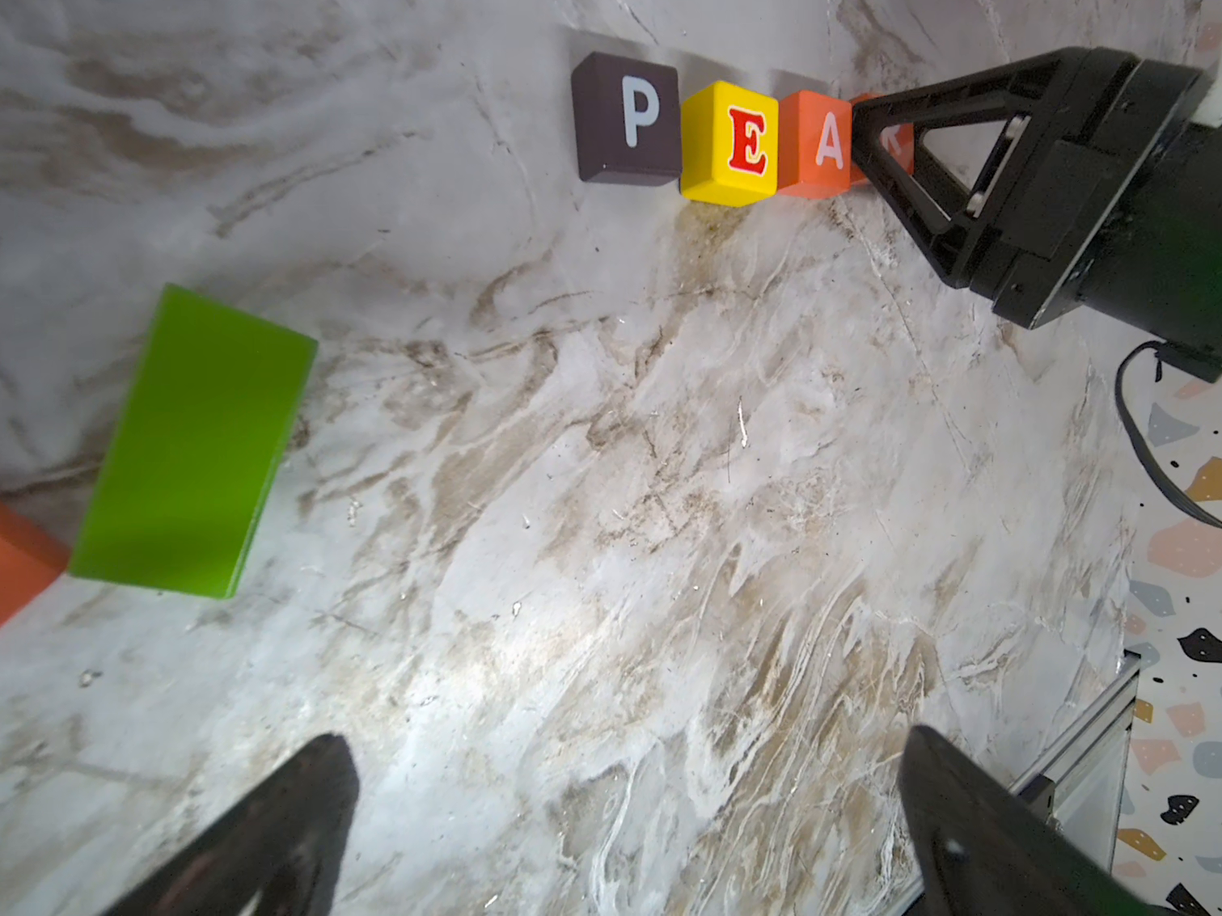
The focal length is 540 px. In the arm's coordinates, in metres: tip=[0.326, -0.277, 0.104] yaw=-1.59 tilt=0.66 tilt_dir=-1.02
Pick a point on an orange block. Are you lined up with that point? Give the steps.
Orange block: pixel (816, 170)
Where the gripper would land if it went straight down: (468, 587)
Gap right in the picture ≈ 0.124 m
Gap up in the picture ≈ 0.129 m
Picture right, in the arm's axes = (cos(yaw), sin(yaw)) = (cos(-1.59), sin(-1.59)) = (-0.019, -1.000)
Picture up, in the arm's axes = (-sin(yaw), cos(yaw)) = (1.000, -0.019)
Move = gap right * picture right + gap up * picture up = 0.124 * (-0.019, -1.000) + 0.129 * (1.000, -0.019) = (0.127, -0.126) m
Target = tip + move = (0.326, -0.277) + (0.127, -0.126) = (0.453, -0.403) m
Distance to move = sqrt(0.127^2 + (-0.126)^2) = 0.179 m
Lined up (within 0.02 m)? 0.179 >= 0.02, so no
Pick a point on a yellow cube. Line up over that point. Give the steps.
Yellow cube: pixel (729, 119)
Where the gripper would land if it went straight down: (468, 587)
Gap right in the picture ≈ 0.078 m
Gap up in the picture ≈ 0.136 m
Picture right, in the arm's axes = (cos(yaw), sin(yaw)) = (cos(-1.59), sin(-1.59)) = (-0.019, -1.000)
Picture up, in the arm's axes = (-sin(yaw), cos(yaw)) = (1.000, -0.019)
Move = gap right * picture right + gap up * picture up = 0.078 * (-0.019, -1.000) + 0.136 * (1.000, -0.019) = (0.135, -0.081) m
Target = tip + move = (0.326, -0.277) + (0.135, -0.081) = (0.461, -0.358) m
Distance to move = sqrt(0.135^2 + (-0.081)^2) = 0.157 m
Already lined up (within 0.02 m)? 0.157 >= 0.02, so no
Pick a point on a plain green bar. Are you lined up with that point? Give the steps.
Plain green bar: pixel (185, 479)
Where the gripper would land if it went straight down: (468, 587)
Gap right in the picture ≈ -0.065 m
Gap up in the picture ≈ 0.042 m
Picture right, in the arm's axes = (cos(yaw), sin(yaw)) = (cos(-1.59), sin(-1.59)) = (-0.019, -1.000)
Picture up, in the arm's axes = (-sin(yaw), cos(yaw)) = (1.000, -0.019)
Move = gap right * picture right + gap up * picture up = -0.065 * (-0.019, -1.000) + 0.042 * (1.000, -0.019) = (0.043, 0.064) m
Target = tip + move = (0.326, -0.277) + (0.043, 0.064) = (0.369, -0.213) m
Distance to move = sqrt(0.043^2 + 0.064^2) = 0.077 m
Lined up (within 0.02 m)? 0.077 >= 0.02, so no
